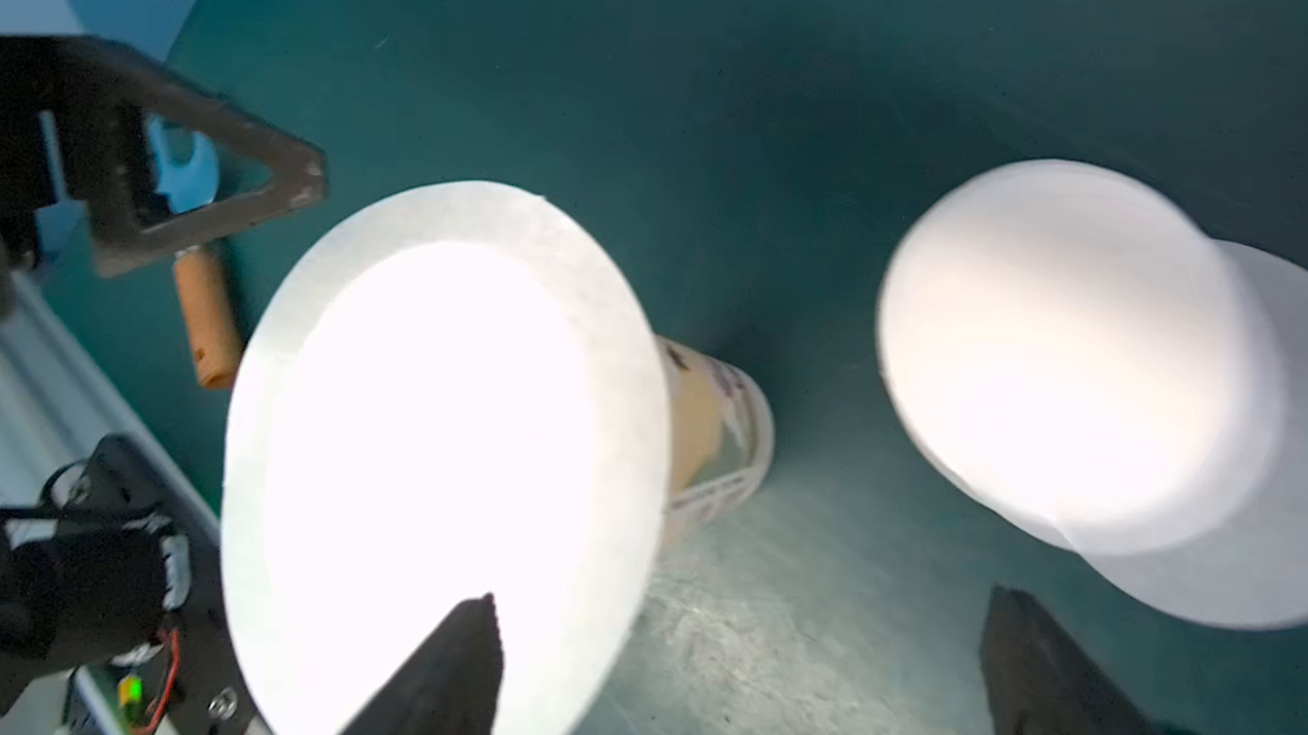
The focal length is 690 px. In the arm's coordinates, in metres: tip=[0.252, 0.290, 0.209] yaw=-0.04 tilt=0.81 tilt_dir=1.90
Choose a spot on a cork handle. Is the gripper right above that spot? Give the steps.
Cork handle: at (221, 335)
Going straight down, the gripper lands at: (902, 542)
Gap right in the picture ≈ -0.394 m
Gap up in the picture ≈ 0.097 m
Picture right, in the arm's axes = (cos(yaw), sin(yaw)) = (cos(-0.04), sin(-0.04)) = (0.999, -0.040)
Picture up, in the arm's axes = (-sin(yaw), cos(yaw)) = (0.040, 0.999)
Move = gap right × picture right + gap up × picture up = -0.394 × (0.999, -0.040) + 0.097 × (0.040, 0.999) = (-0.390, 0.113) m
New position = tip + move = (0.252, 0.290) + (-0.390, 0.113) = (-0.138, 0.403) m
Length of the move = √((-0.390)² + 0.113²) = 0.406 m
Lined up (within 0.02 m)? 0.406 ≥ 0.02, so no
